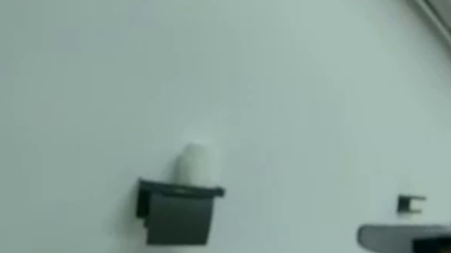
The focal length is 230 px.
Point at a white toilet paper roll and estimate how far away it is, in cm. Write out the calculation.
Pixel: (197, 163)
Edges: (175, 164), (217, 164)
Apparent size = 217 − 175 = 42 px
Real size ≈ 9.4 cm
Distance = focal length × real size / apparent size = 230 × 9.4 / 42 = 51.5 cm
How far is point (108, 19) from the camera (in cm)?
45.1
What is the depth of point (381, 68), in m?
1.001
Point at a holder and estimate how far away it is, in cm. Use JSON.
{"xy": [180, 212], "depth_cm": 43.5}
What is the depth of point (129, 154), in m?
0.474
